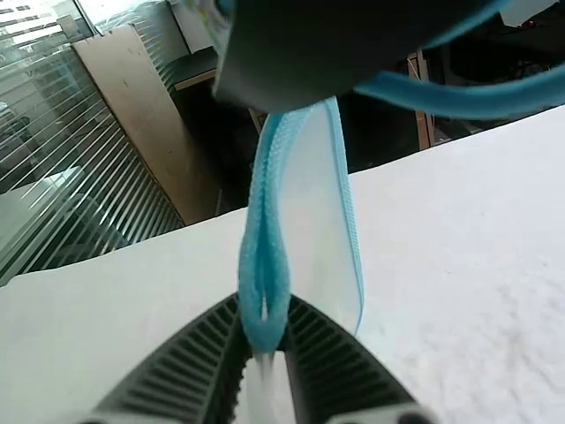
How far back from the lens is pixel (x=194, y=280)? 0.445 meters
distance camera pixel (x=492, y=258) 0.334 meters
What is the Euclidean distance between pixel (x=294, y=376) and pixel (x=413, y=230)? 0.324 meters
In this picture, how far from the camera is pixel (x=413, y=230)? 0.394 meters
Compare the depth of pixel (x=294, y=376) and pixel (x=534, y=258). Which is farther? pixel (x=534, y=258)
Estimate how far from the lens pixel (x=173, y=290) is. 0.445 meters
How far back from the lens is pixel (x=11, y=20)? 0.975 meters
